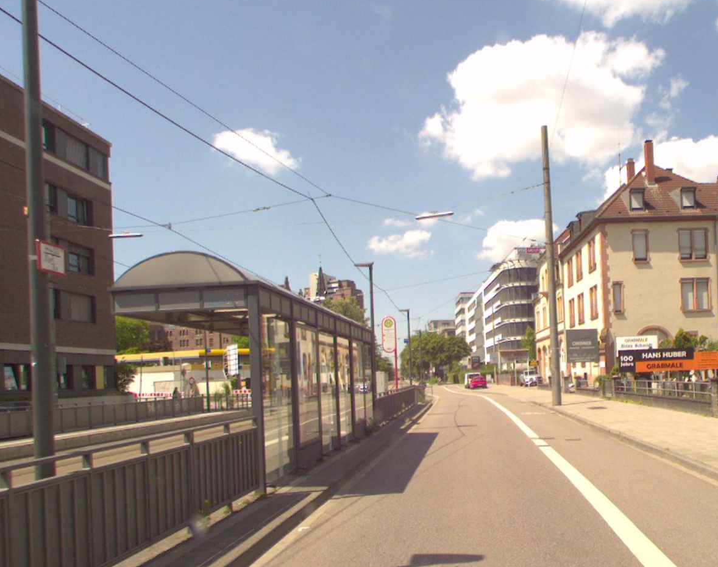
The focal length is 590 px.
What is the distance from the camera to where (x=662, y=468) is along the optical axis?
26.6ft

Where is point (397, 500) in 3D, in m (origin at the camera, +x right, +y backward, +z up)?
(0.48, -6.93, -2.59)

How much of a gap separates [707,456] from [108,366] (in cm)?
3856

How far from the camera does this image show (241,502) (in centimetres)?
691

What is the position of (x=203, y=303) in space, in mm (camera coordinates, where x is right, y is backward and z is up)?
(-1827, -7804, -288)

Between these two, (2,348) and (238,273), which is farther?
(2,348)

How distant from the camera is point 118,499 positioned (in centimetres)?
463

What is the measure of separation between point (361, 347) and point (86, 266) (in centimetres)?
3067

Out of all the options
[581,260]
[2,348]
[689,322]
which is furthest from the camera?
[581,260]

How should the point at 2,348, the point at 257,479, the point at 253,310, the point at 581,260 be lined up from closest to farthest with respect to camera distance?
the point at 257,479 < the point at 253,310 < the point at 2,348 < the point at 581,260

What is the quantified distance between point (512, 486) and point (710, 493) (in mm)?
2528

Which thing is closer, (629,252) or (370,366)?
(370,366)

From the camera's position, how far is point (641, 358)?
24.3 m

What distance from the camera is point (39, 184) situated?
4.56 meters

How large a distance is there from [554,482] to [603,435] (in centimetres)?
670

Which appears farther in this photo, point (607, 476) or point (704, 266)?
point (704, 266)

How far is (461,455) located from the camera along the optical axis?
10.8 metres

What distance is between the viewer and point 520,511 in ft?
19.9

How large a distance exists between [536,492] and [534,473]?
1.30 metres

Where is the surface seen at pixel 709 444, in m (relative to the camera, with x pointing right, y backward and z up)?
(6.47, -9.67, -2.86)

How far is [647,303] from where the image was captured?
36702 mm

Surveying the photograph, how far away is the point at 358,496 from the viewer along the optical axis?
7.42m

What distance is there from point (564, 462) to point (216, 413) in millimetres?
24534
